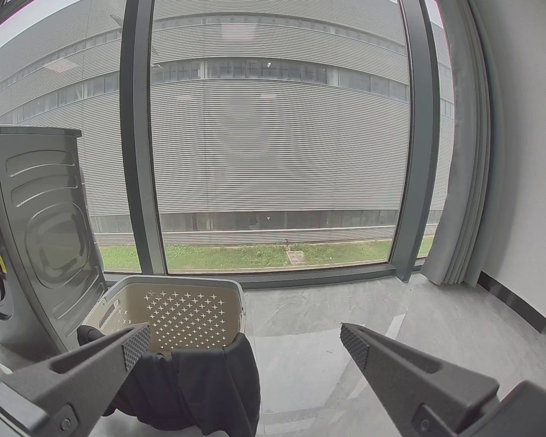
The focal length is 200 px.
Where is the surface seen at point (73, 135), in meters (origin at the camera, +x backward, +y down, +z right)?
(-0.482, -0.308, -0.694)

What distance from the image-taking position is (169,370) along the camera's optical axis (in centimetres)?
30.2

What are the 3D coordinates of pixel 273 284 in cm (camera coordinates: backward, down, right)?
(-108.3, 35.6, 1.0)

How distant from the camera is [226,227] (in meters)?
1.02

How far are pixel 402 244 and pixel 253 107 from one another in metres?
1.16

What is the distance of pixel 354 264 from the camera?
125.1 centimetres

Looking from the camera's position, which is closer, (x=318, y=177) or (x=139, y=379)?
(x=139, y=379)

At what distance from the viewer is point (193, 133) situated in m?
0.85

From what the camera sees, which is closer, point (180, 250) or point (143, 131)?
point (143, 131)

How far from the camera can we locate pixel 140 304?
1.718 feet

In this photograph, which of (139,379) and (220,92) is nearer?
(139,379)

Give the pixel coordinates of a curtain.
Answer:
(460,158)

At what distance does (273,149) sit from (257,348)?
0.86 metres

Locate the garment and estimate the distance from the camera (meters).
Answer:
(193, 388), 0.298 meters

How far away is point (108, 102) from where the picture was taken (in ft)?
2.27

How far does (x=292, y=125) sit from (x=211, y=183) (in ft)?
1.55

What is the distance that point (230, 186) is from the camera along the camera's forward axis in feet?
3.14

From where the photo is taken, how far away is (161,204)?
0.91 m

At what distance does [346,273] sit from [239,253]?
25.40 inches
